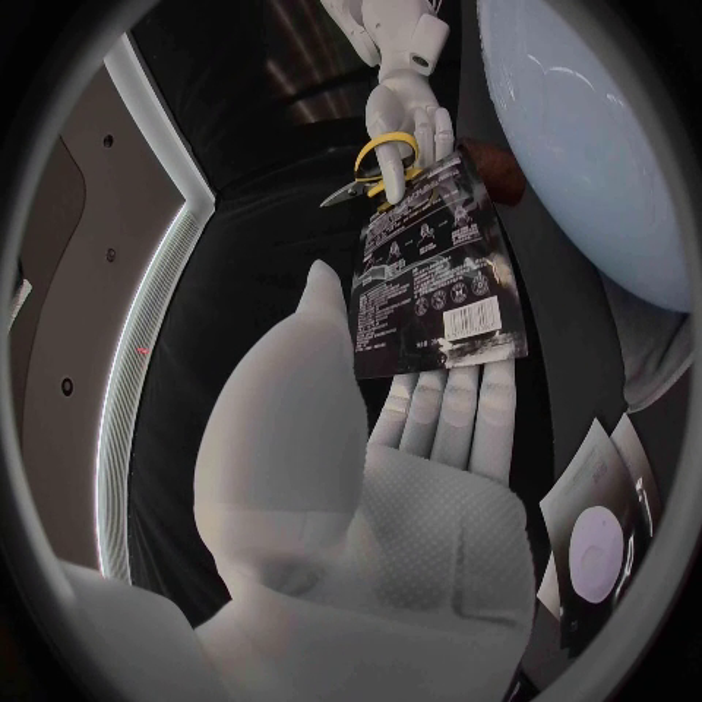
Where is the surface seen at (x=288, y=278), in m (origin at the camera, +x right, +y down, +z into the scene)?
(-0.261, -0.235, 0.760)

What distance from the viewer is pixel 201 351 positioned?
732mm

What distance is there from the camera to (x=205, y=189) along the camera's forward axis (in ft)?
3.315

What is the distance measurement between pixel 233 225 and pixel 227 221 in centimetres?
10.5

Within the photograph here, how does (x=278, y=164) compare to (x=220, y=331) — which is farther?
(x=278, y=164)

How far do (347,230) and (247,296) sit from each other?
483 millimetres

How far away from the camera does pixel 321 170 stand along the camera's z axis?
991 mm

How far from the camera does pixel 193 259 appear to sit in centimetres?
98.1

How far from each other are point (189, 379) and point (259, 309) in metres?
0.418

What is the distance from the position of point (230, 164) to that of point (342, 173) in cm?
81.5

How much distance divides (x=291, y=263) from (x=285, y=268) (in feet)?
0.095

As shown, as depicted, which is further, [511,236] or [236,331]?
[236,331]

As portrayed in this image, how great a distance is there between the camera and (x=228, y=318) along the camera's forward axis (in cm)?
76.1

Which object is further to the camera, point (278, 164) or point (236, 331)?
point (278, 164)

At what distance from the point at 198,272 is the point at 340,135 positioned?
1.081 metres

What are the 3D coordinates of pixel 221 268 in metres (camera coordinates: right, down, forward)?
(-0.701, -0.353, 0.888)

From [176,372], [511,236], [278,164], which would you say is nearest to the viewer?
[511,236]

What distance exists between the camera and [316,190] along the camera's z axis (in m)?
0.935

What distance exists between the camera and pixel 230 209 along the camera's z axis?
1086mm

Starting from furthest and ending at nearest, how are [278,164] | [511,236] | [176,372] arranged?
[278,164] → [176,372] → [511,236]

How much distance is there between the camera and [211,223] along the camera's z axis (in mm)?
1089

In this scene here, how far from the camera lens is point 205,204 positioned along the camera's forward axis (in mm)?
1050

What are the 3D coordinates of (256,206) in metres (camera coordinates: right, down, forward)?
(-0.594, -0.708, 1.016)
